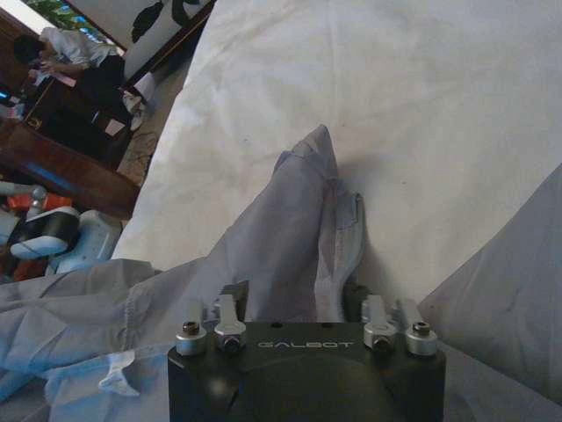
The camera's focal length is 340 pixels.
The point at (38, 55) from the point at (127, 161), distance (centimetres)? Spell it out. one hundred eight centimetres
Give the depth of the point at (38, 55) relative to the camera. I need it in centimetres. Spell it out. two hundred eighty-two centimetres
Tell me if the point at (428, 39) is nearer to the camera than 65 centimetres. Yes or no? yes
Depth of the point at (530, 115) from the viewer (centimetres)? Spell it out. twenty-two centimetres
